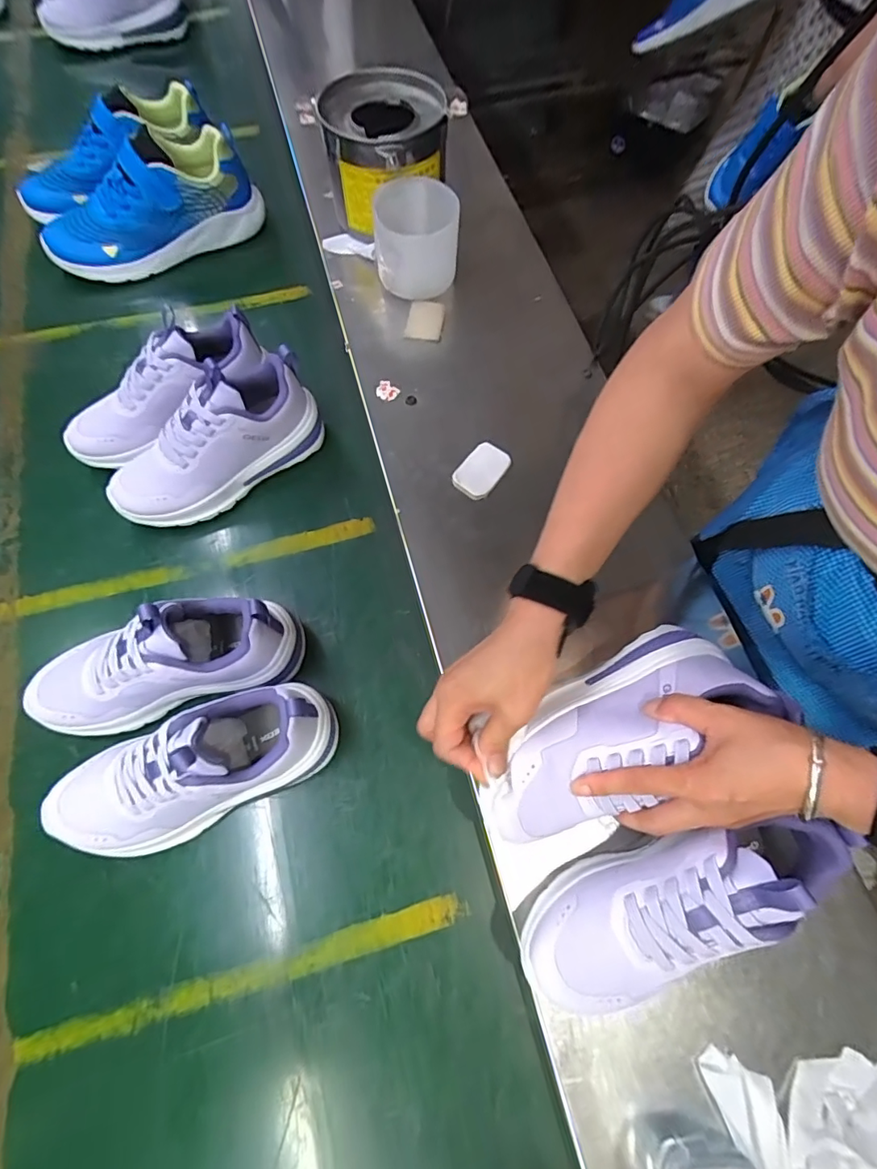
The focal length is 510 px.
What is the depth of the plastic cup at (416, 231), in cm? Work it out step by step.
Edges: (416, 176), (416, 301)
True span across the view: about 14.2 cm
Span in pixels = 301 - 176 = 125 px
Distance = focal length * true span / span in pixels = 510 * 14.2 / 125 = 57.9 cm
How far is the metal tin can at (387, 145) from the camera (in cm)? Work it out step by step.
Edges: (370, 67), (370, 240)
True span across the view: about 20.2 cm
Span in pixels = 240 - 67 = 173 px
Distance = focal length * true span / span in pixels = 510 * 20.2 / 173 = 59.5 cm
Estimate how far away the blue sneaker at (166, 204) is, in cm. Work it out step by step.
Edges: (40, 244), (245, 167)
True span across the view: about 26.8 cm
Span in pixels = sqrt((245 - 40)^2 + (244 - 167)^2) = 219 px
Distance = focal length * true span / span in pixels = 510 * 26.8 / 219 = 62.4 cm
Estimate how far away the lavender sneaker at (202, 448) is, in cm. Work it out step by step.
Edges: (114, 509), (301, 382)
True span across the view: about 22.0 cm
Span in pixels = sqrt((301 - 114)^2 + (509 - 382)^2) = 226 px
Distance = focal length * true span / span in pixels = 510 * 22.0 / 226 = 49.6 cm
